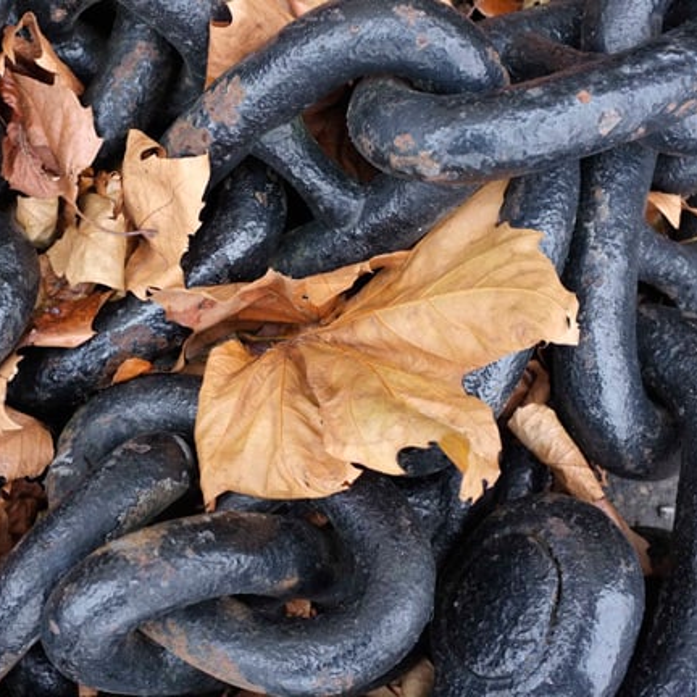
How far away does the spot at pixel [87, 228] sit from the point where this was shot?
Looks like 738 mm.

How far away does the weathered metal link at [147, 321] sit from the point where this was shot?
Looks like 729 mm.

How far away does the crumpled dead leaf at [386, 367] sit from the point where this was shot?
Looks like 677 mm.

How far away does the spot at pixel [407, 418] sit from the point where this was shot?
Looks like 652 mm.

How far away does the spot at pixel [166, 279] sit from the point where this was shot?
Looks like 718 mm.

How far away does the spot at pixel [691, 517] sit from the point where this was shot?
Looks like 676 mm.

